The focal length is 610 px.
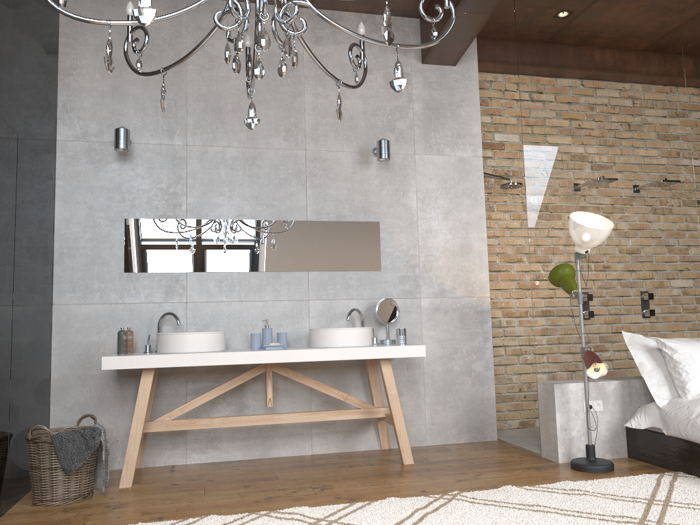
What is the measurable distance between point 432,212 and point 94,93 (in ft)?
8.56

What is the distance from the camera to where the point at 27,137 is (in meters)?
3.51

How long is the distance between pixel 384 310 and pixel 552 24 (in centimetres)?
243

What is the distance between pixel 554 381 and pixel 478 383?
27.6 inches

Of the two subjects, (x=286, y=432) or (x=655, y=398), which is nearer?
(x=655, y=398)

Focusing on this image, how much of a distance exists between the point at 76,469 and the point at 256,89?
111 inches

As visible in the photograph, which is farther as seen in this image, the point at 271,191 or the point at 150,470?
the point at 271,191

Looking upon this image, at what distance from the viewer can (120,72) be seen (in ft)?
14.2

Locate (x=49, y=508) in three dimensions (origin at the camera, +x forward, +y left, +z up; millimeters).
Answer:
(3159, 1565, -1284)

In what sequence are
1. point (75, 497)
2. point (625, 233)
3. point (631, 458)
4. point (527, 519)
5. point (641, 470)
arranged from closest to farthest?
point (527, 519) → point (75, 497) → point (641, 470) → point (631, 458) → point (625, 233)

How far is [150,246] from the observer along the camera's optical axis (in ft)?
13.9

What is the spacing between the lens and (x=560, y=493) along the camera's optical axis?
123 inches

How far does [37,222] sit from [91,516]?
5.81 feet

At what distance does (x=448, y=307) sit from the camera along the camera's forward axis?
4684 mm

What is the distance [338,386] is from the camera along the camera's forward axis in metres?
4.42

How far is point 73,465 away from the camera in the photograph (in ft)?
10.5

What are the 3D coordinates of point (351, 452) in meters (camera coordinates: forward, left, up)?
(4.35, -0.01, -1.36)

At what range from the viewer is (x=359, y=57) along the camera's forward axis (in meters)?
2.79

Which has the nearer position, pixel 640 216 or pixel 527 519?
pixel 527 519

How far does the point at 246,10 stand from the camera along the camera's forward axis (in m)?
2.13

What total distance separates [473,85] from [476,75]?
96 millimetres

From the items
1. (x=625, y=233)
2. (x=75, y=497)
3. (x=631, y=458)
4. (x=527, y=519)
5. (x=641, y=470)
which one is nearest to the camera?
(x=527, y=519)

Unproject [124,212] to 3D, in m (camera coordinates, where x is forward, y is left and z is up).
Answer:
(4.22, 1.57, 0.34)
